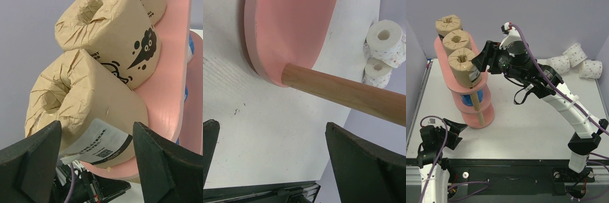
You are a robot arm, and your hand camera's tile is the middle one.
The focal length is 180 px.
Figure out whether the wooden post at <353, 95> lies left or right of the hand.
right
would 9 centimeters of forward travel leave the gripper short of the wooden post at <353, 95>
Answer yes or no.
no
